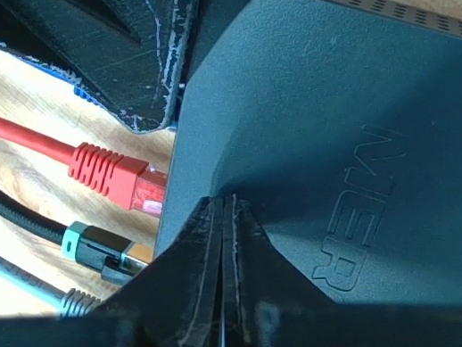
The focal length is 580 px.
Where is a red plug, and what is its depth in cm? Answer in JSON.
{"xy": [113, 173], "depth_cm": 16.6}
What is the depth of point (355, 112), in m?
0.13
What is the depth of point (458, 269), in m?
0.14
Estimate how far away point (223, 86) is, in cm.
13.9
